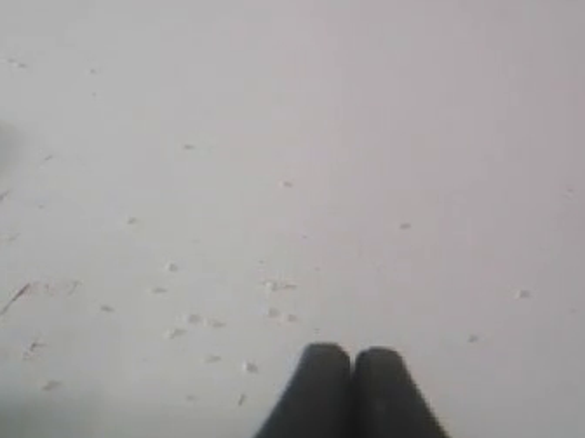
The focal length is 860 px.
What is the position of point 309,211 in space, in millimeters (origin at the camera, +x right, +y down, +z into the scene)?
(8, -4, 416)

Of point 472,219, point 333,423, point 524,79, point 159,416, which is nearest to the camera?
point 333,423

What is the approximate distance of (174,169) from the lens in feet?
1.45

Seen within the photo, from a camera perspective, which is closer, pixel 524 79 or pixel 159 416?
pixel 159 416

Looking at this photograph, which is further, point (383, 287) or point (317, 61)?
point (317, 61)

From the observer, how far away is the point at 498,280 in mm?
379

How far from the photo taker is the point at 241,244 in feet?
1.30

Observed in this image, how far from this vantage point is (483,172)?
443 millimetres

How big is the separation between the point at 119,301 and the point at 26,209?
0.261 ft

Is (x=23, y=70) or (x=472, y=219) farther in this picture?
(x=23, y=70)

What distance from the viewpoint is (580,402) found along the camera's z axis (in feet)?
1.07

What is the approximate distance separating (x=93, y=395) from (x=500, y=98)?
0.29 meters

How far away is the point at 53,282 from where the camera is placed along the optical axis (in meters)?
0.38

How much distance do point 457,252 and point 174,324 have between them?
0.13 metres

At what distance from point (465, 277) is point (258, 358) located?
0.335 ft

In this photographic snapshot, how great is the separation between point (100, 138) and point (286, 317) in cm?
16.5

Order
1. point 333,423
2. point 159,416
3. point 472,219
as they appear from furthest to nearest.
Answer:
1. point 472,219
2. point 159,416
3. point 333,423

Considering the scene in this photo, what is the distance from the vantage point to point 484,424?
12.59 inches

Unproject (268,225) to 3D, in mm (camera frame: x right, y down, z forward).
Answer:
(-11, 3, 408)

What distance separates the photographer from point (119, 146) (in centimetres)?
45.8

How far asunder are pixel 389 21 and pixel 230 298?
0.29 meters

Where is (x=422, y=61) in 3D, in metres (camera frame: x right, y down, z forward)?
(0.082, -0.100, 0.536)

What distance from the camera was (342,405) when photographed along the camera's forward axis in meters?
0.10
